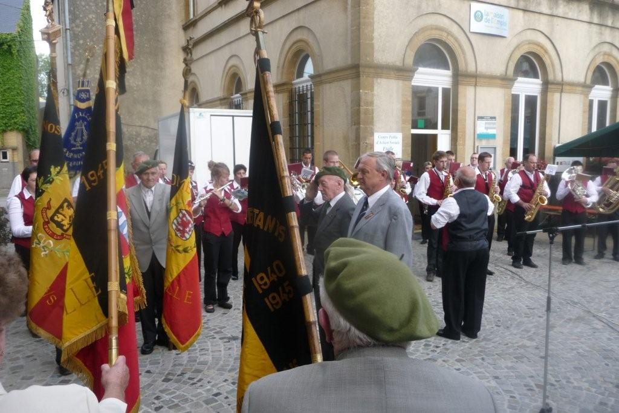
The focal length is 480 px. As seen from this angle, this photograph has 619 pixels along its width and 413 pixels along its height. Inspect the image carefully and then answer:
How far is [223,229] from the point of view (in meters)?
6.54

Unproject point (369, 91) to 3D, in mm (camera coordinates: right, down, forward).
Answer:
(1381, -2637, 11094)

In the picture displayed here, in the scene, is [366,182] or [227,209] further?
[227,209]

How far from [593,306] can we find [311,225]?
4452 millimetres

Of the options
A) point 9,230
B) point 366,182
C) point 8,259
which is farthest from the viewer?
point 9,230

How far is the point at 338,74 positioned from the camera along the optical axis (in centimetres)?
1148

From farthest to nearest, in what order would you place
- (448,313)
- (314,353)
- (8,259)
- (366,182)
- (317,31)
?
(317,31) > (448,313) > (366,182) > (314,353) > (8,259)

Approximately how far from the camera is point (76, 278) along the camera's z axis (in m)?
3.13

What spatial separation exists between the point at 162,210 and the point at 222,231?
1506 millimetres

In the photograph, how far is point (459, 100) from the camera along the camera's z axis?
41.3 ft

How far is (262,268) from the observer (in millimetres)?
2650

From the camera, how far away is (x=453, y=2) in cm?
1216

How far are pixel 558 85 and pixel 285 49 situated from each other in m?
8.18

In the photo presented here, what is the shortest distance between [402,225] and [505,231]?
28.3ft

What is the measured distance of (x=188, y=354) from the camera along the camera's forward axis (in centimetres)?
501

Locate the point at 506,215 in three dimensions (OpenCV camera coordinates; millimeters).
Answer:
(4027, 185, 9859)

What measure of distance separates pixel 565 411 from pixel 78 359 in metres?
3.67

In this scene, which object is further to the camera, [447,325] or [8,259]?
[447,325]

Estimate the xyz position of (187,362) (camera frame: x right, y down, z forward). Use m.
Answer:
(-1.22, 1.55, 4.82)

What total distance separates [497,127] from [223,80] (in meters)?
9.57

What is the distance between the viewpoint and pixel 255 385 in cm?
140

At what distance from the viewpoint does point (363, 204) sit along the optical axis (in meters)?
4.03

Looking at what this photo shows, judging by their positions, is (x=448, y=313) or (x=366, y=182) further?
(x=448, y=313)
